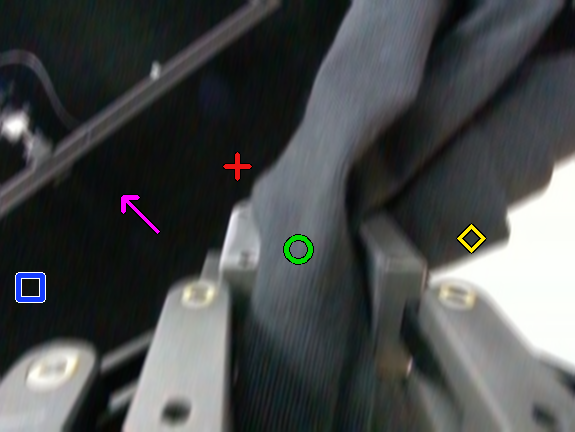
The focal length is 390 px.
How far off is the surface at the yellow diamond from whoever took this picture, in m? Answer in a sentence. The surface at the yellow diamond lies at roughly 0.106 m from the camera.
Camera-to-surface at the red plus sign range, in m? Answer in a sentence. The surface at the red plus sign is at a depth of 1.027 m.
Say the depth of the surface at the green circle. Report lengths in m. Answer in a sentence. The surface at the green circle sits 0.076 m from the camera.
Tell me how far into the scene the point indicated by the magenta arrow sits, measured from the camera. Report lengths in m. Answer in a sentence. The camera is separated from the point indicated by the magenta arrow by 0.903 m.
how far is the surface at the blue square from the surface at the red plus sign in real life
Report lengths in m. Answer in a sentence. From the surface at the red plus sign to the surface at the blue square it is 0.569 m.
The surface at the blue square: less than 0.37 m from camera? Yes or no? No
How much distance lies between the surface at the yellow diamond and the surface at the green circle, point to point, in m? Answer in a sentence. The real-world distance between the surface at the yellow diamond and the surface at the green circle is approximately 0.055 m.
